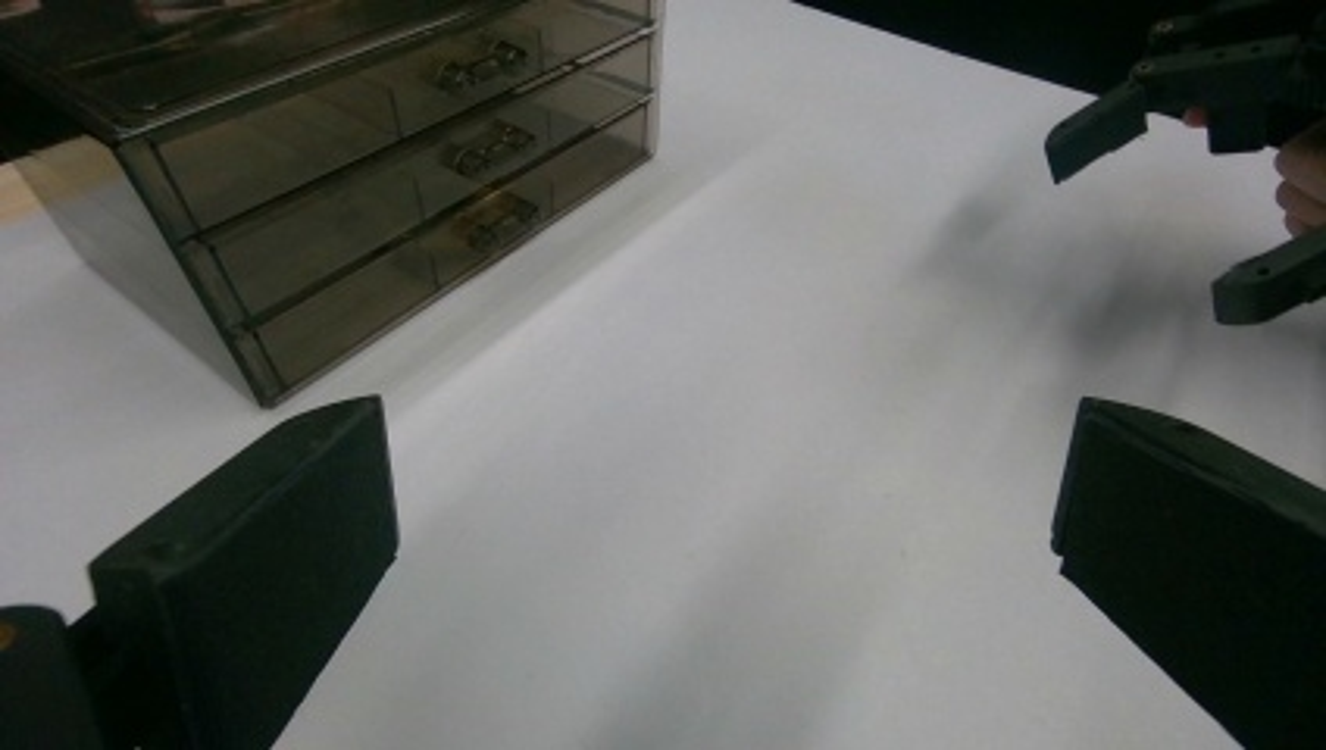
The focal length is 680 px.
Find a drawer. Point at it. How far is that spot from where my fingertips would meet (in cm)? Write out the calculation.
Where the fingertips would meet: at (720, 420), depth ≈ 11.4 cm
Drawer: at (311, 235), depth ≈ 22.3 cm
Forward = object depth - fingertip depth = 22.3 - 11.4 = 10.9 cm
Right of the fingertips ≈ -12.6 cm
Down from the fingertips ≈ -5.4 cm
Straight-line distance = √(forward² + right² + down²) = √(10.9² + (-12.6)² + (-5.4)²) = 17.5 cm
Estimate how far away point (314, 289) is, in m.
0.23
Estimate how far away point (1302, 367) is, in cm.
29.8
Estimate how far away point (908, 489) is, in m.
0.24
